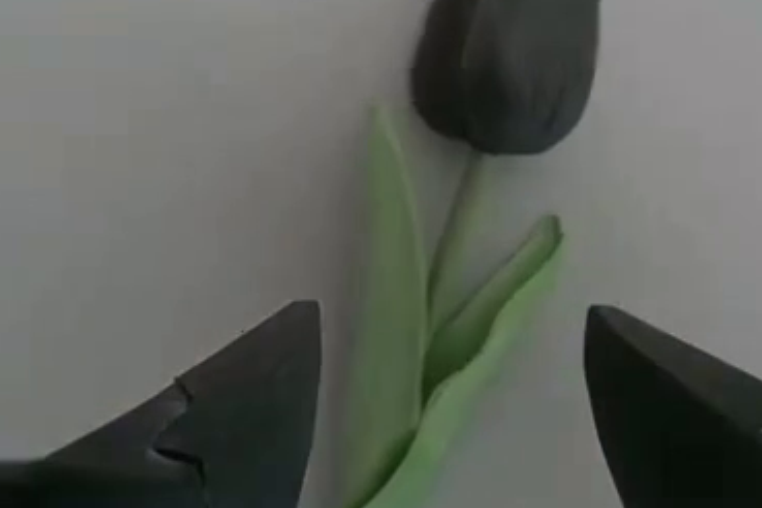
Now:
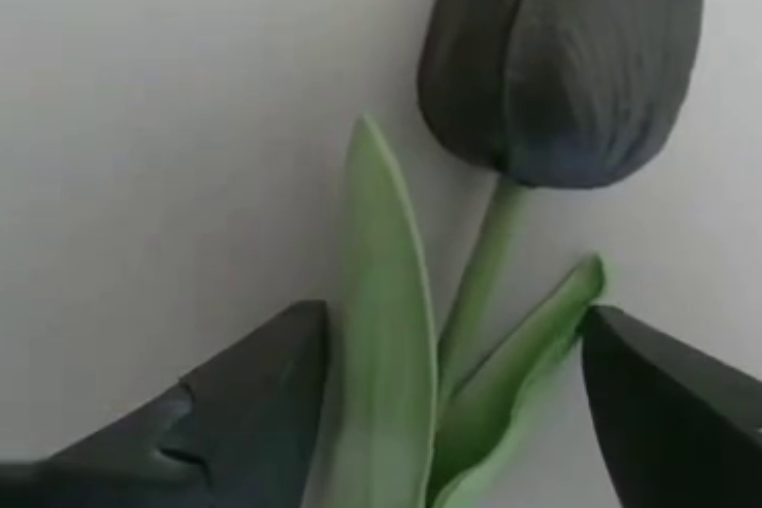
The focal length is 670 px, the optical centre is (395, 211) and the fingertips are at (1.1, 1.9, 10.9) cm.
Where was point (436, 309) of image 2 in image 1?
[426, 257]
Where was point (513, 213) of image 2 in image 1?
[480, 175]
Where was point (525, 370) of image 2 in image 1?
[503, 302]
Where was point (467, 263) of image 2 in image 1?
[448, 216]
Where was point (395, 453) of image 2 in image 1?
[393, 354]
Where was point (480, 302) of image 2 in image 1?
[454, 238]
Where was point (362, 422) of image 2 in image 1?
[367, 344]
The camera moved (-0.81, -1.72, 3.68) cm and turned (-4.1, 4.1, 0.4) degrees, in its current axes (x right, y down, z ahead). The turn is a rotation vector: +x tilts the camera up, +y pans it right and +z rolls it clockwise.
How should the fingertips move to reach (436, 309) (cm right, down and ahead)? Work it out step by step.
Same point in image 1: (426, 257)
Lens distortion: small
With the camera's turn undone = (426, 257) rotated by (4.1, -4.1, -0.4) degrees = (378, 209)
Disparity in y = 209 - 309 = -100 px
Pixels from centre = 209 - 211 = -2 px
Depth = (focal length × move down - pixels from centre × move ahead) / disparity = (670 × (-1.72) - (-2) × 3.68) / (-100) = (-1152.4 - (-7.36)) / (-100) = -1145.04 / (-100) = 11.5 cm
Right of the camera = (x - centre x) × depth / focal length = (436 - 395) × 11.5 / 670 = 0.7 cm
Down from the camera = (y - centre y) × depth / focal length = (309 - 211) × 11.5 / 670 = 1.7 cm
From the fingertips = (right, down, depth) - fingertips = (0.7, 1.7, 11.5) - (1.1, 1.9, 10.9) = (-0.4, -0.2, 0.6) cm
Between the fingers? maybe
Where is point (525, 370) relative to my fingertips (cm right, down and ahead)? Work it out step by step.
Same point in image 1: (503, 302)
Lens distortion: small
With the camera's turn undone = (503, 302) rotated by (4.1, -4.1, -0.4) degrees = (454, 252)
Disparity in y = 252 - 370 = -118 px
Pixels from centre = 252 - 211 = 41 px
Depth = (focal length × move down - pixels from centre × move ahead) / disparity = (670 × (-1.72) - 41 × 3.68) / (-118) = (-1152.4 - 150.88) / (-118) = -1303.28 / (-118) = 11.0 cm
Right of the camera = (x - centre x) × depth / focal length = (525 - 395) × 11.0 / 670 = 2.1 cm
Down from the camera = (y - centre y) × depth / focal length = (370 - 211) × 11.0 / 670 = 2.6 cm
From the fingertips = (right, down, depth) - fingertips = (2.1, 2.6, 11.0) - (1.1, 1.9, 10.9) = (1.0, 0.7, 0.1) cm
Between the fingers? yes
